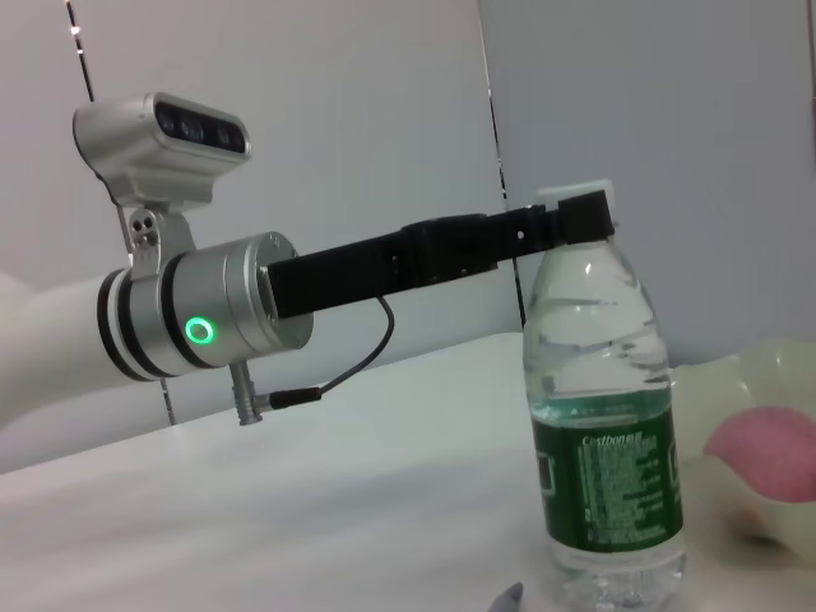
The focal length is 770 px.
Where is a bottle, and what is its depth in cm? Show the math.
Position in the image: (596, 364)
Edge pixels: (535, 436), (671, 419)
Size in pixels = √((671 − 535)² + (436 − 419)²) = 137 px
Physical size ≈ 5.7 cm
Depth = focal length × physical size / size in pixels = 770 × 5.7 / 137 = 32.0 cm
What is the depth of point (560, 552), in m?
0.335
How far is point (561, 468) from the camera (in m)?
0.322
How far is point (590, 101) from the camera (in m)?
0.693
